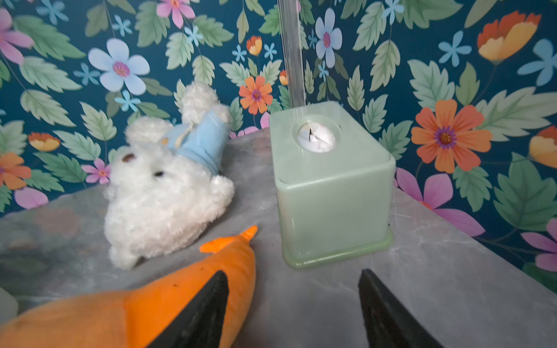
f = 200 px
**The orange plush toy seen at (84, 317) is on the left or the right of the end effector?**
Left

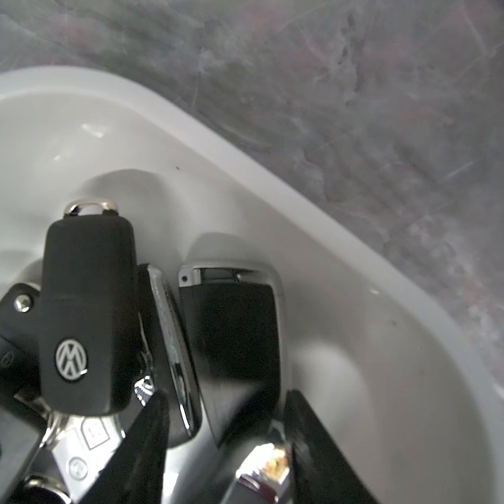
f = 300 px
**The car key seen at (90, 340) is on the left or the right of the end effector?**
Left

